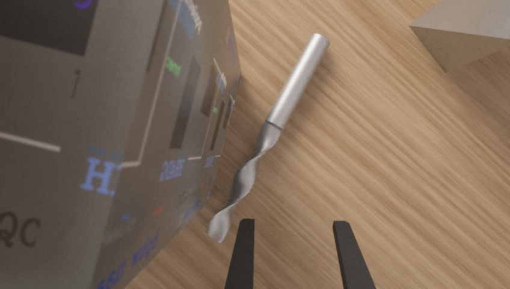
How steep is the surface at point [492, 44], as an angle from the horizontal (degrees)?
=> 90
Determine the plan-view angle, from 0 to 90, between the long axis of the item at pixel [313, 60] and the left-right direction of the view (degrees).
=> 61
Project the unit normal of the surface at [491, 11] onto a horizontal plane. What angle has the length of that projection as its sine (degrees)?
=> 58
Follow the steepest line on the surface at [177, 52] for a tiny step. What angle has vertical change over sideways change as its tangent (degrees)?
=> 90
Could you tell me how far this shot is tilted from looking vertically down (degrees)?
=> 1
